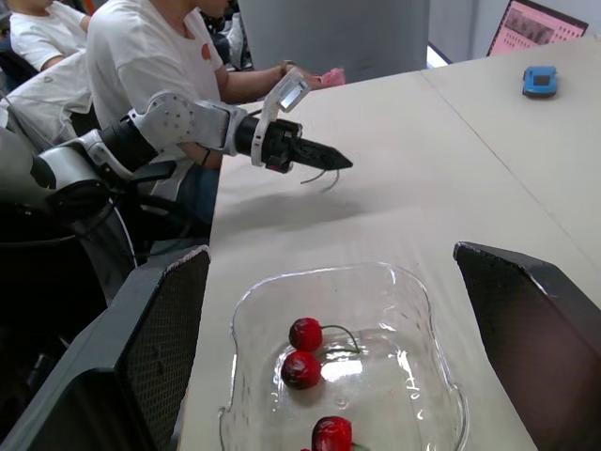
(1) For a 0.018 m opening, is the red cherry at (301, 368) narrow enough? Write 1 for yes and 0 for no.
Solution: 0
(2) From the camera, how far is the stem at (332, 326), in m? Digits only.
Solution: 0.334
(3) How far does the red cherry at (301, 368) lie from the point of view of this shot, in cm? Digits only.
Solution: 29.9
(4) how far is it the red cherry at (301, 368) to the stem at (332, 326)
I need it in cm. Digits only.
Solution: 5.1
